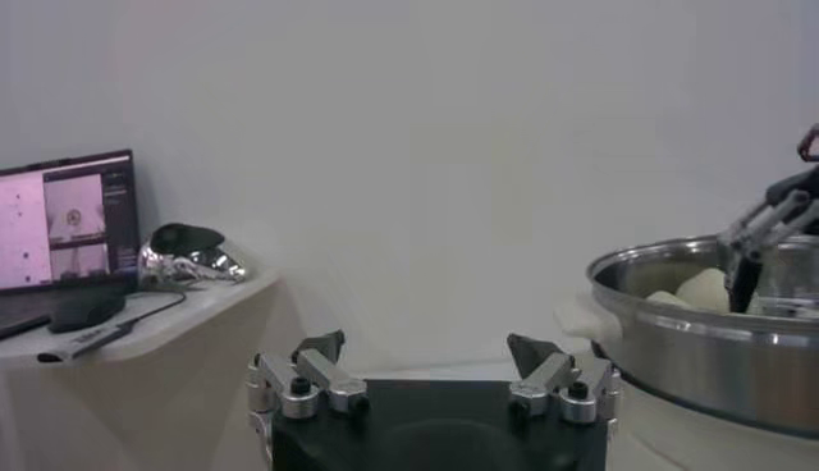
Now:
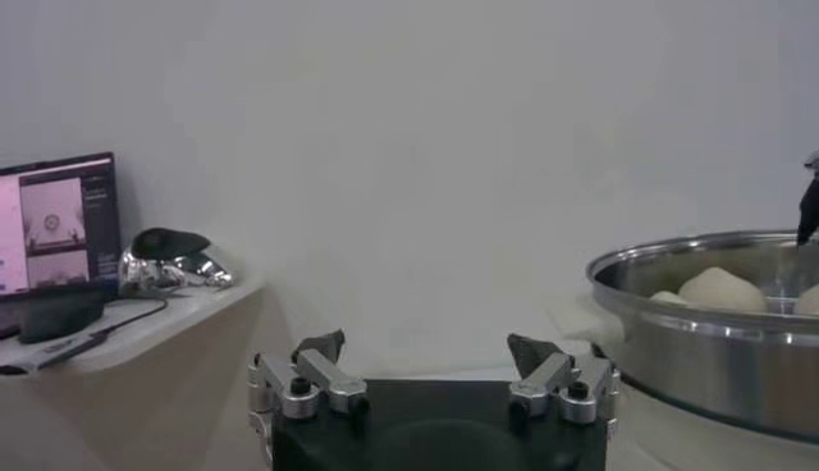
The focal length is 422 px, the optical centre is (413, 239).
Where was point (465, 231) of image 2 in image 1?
[472, 229]
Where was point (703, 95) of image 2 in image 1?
[709, 97]
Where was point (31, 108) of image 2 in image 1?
[54, 106]
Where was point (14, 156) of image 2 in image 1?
[38, 153]
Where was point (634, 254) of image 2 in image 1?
[633, 254]
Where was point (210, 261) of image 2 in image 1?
[225, 256]
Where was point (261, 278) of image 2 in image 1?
[275, 273]
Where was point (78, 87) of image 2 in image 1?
[99, 86]
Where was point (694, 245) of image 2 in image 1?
[692, 245]
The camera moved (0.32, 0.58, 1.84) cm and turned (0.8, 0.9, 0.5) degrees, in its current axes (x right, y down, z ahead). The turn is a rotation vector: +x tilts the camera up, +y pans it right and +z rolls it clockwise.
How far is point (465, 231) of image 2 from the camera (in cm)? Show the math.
Match in image 1: (472, 229)
Lens distortion: small
With the camera's turn undone = (472, 229) rotated by (-0.8, -0.9, -0.5) degrees = (465, 234)
Shift in y = 234 − 231 = 3 px, too small to triangulate
Depth by eye ≈ 66.9 cm
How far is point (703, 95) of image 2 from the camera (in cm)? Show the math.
Match in image 1: (709, 97)
Lens distortion: small
With the camera's turn undone = (709, 97) rotated by (-0.8, -0.9, -0.5) degrees = (697, 103)
Shift in y = 103 − 95 = 8 px, too small to triangulate
Depth by eye ≈ 61.7 cm
